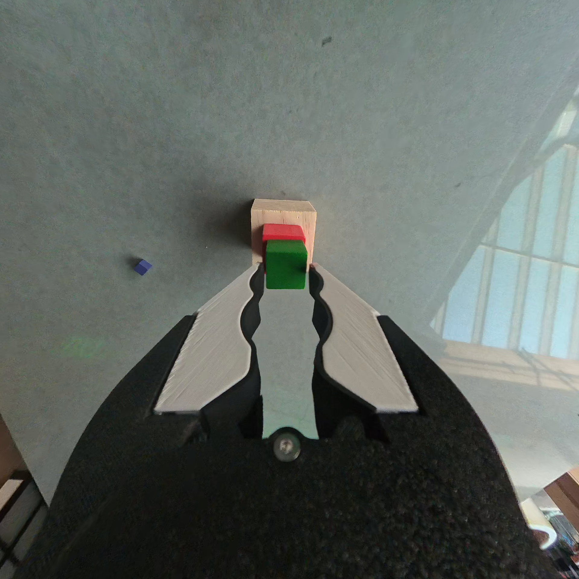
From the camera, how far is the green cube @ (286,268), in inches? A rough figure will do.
6 inches from the camera.
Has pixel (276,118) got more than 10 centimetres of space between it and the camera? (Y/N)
Y.
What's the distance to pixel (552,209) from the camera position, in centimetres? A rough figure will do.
It's 25 centimetres away.
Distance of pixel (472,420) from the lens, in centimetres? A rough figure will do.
The camera is 6 centimetres from pixel (472,420).
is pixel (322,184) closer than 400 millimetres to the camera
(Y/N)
Y.
